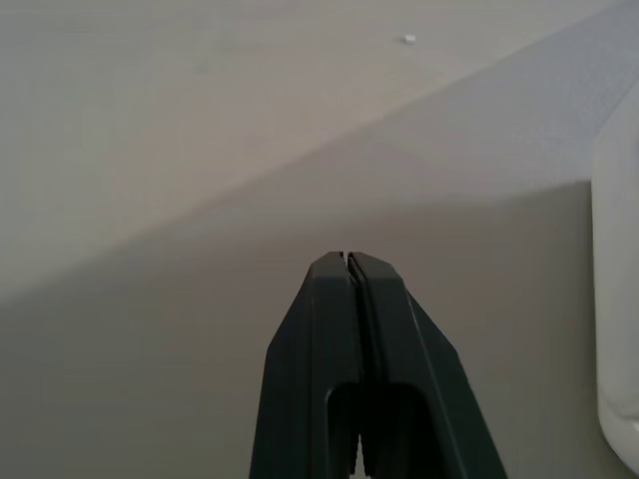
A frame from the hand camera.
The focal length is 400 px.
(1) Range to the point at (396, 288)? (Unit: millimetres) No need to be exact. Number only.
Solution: 72
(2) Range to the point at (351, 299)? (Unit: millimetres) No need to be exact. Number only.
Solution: 71
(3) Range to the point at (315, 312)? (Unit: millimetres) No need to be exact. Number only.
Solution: 67
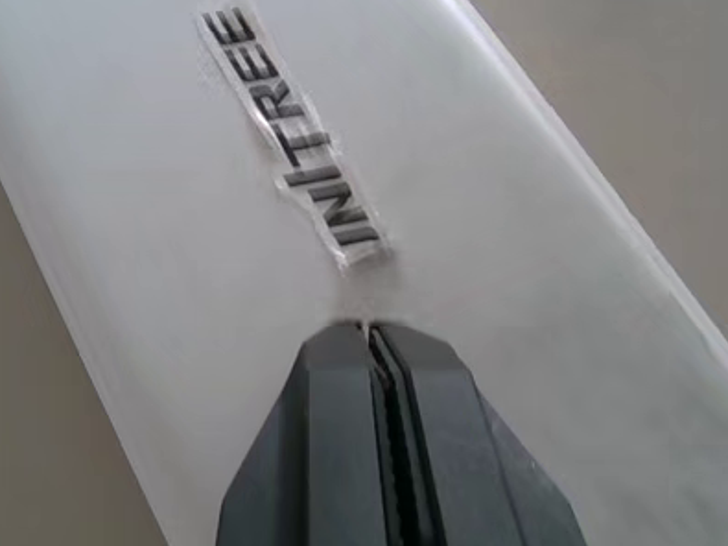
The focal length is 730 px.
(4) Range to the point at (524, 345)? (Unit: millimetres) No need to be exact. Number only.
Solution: 104
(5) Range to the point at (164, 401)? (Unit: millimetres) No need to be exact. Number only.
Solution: 105
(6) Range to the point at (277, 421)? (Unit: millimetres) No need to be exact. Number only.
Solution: 73
